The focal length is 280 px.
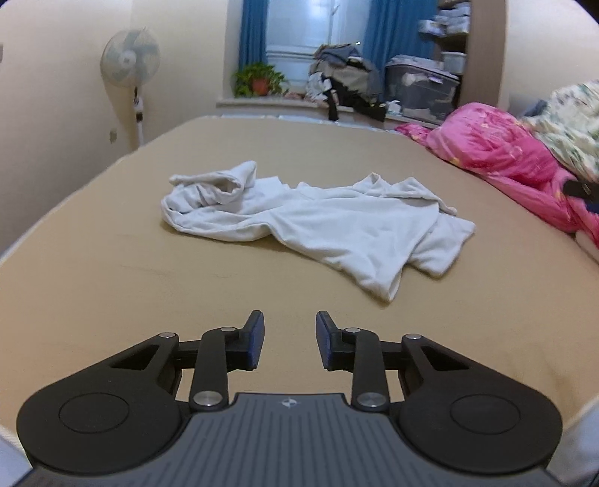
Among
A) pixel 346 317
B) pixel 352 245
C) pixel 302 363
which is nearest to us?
pixel 302 363

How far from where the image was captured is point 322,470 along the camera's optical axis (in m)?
0.04

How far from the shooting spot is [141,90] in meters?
1.62

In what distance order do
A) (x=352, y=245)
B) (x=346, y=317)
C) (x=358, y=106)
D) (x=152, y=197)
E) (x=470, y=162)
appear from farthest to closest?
(x=358, y=106)
(x=470, y=162)
(x=152, y=197)
(x=352, y=245)
(x=346, y=317)

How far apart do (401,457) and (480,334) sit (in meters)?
0.37

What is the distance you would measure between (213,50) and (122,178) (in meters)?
1.66

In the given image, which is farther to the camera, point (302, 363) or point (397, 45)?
point (397, 45)

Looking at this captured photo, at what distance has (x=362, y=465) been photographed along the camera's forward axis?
0.04m

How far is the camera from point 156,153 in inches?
27.02

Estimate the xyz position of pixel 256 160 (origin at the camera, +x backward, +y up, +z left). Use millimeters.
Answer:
(-724, 243, 93)

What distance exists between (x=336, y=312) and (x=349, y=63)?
88.94 inches

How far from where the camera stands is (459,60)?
1.65 metres

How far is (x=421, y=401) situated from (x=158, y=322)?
263 millimetres

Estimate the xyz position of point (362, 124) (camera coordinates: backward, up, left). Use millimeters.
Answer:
(-1909, 944, -539)

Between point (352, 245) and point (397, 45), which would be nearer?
point (352, 245)

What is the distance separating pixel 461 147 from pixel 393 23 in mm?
1897

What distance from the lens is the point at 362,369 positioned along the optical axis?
7.4cm

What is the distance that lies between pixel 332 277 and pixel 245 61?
98.14 inches

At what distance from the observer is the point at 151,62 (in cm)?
137.5

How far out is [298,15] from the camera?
194.8cm

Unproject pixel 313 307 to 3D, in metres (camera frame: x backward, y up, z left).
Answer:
(-0.311, -0.065, -0.025)

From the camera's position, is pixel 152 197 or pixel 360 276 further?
pixel 152 197

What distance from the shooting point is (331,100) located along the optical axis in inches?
70.10
